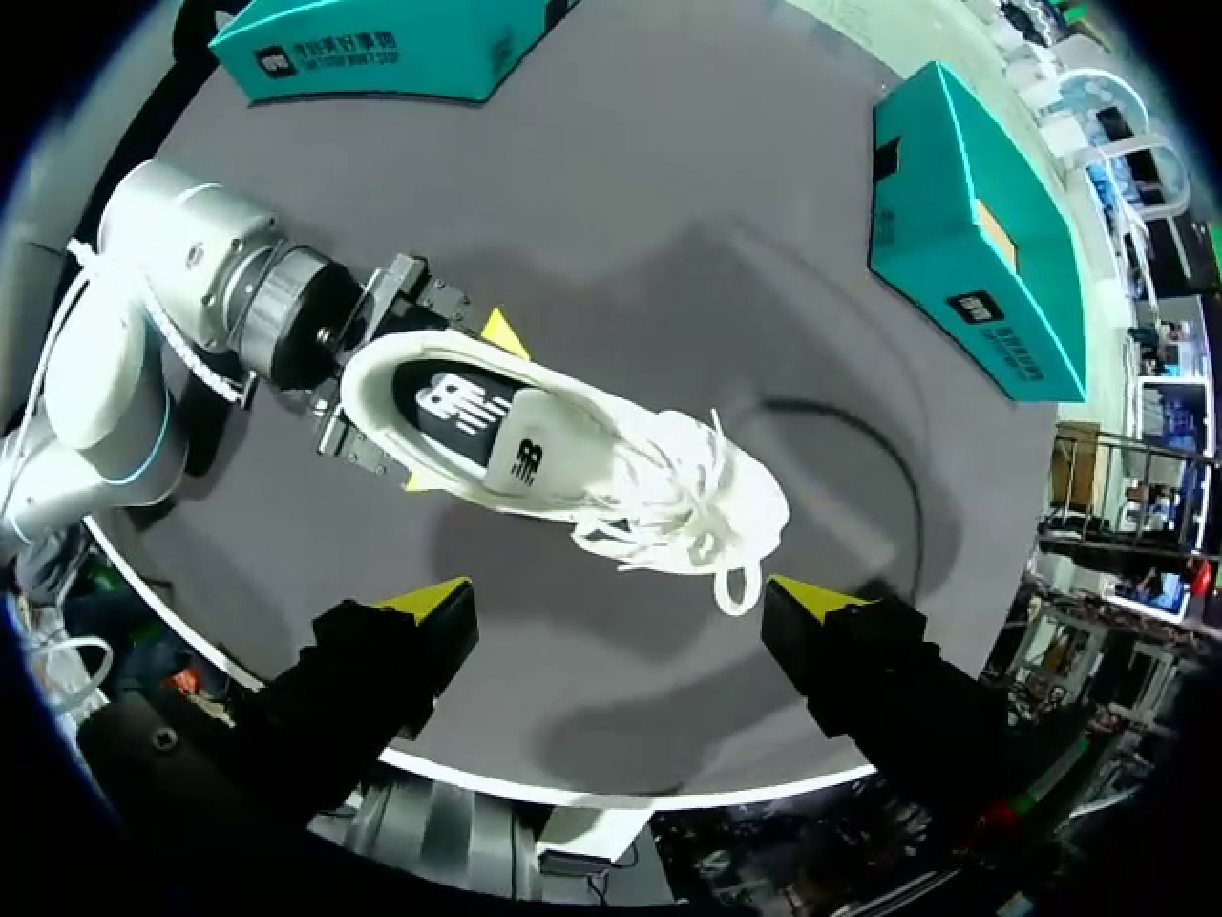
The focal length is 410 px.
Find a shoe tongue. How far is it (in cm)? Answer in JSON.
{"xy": [548, 449], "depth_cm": 18.8}
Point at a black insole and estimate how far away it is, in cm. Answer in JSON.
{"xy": [455, 402], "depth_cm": 22.9}
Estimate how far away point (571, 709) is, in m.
0.300
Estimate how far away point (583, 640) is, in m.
0.297
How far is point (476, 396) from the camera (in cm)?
23.0
